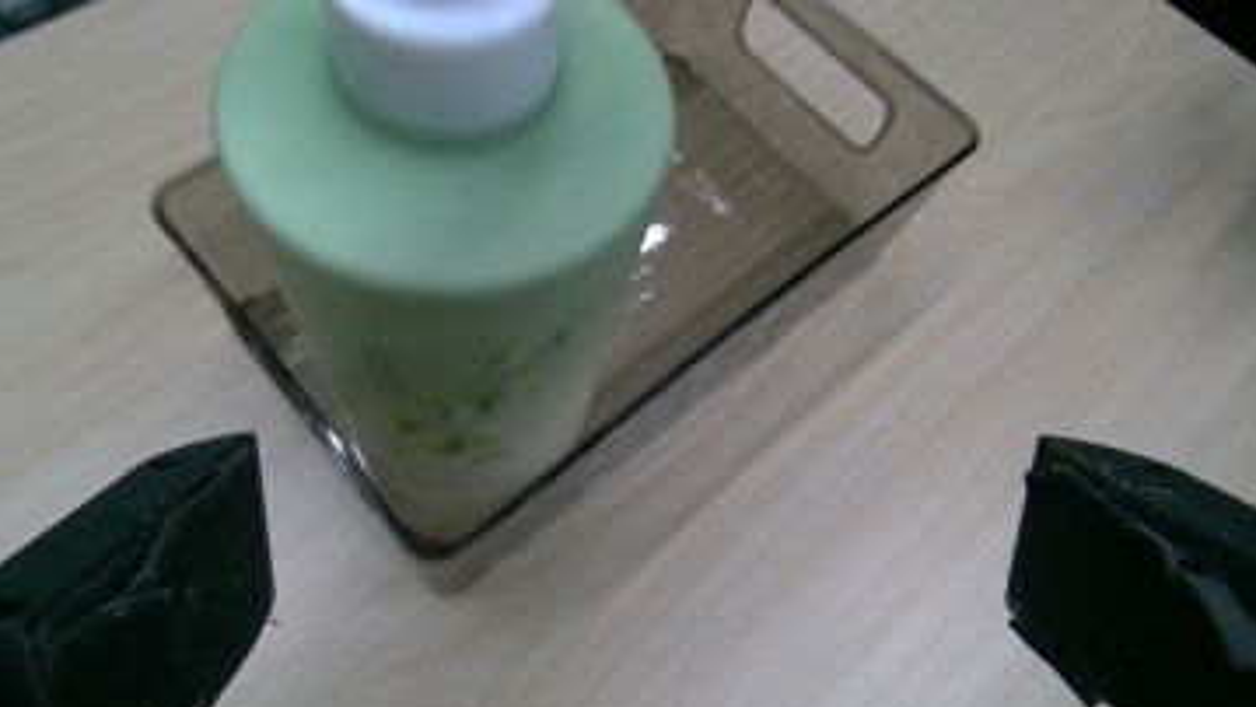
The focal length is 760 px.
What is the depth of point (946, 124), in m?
0.294
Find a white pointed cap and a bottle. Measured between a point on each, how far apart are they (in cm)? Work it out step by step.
White pointed cap: at (442, 61), depth ~ 10.7 cm
Bottle: at (442, 131), depth ~ 12.0 cm
Offset in the image plane ~ 0.6 cm
Depth offset = 12.0 - 10.7 = 1.3 cm
Total distance = sqrt(offset in the image plane**2 + depth offset**2) = sqrt(0.6**2 + 1.3**2) = 1.4 cm
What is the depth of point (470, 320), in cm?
12.8
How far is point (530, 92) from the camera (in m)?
0.120
